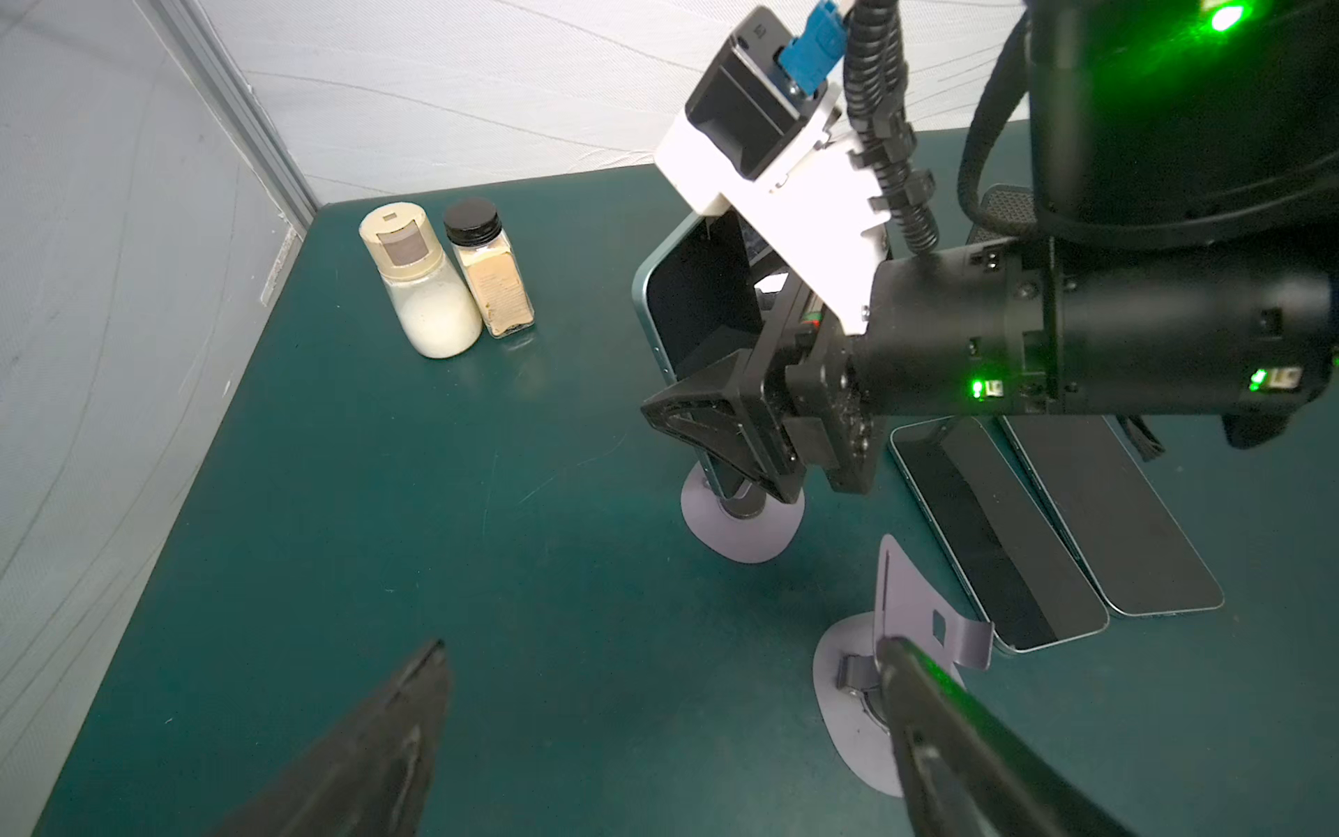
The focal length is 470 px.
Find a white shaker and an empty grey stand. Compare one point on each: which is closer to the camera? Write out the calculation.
White shaker: at (425, 290), depth ≈ 37.7 cm
Empty grey stand: at (920, 617), depth ≈ 20.8 cm
Comparison: 20.8 < 37.7
Closer: empty grey stand
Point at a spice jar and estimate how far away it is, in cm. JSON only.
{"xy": [493, 275], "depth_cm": 38.8}
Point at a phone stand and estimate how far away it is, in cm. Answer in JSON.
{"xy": [745, 522], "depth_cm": 32.4}
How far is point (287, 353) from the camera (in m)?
0.441
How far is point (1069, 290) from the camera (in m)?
0.132
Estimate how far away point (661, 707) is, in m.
0.266
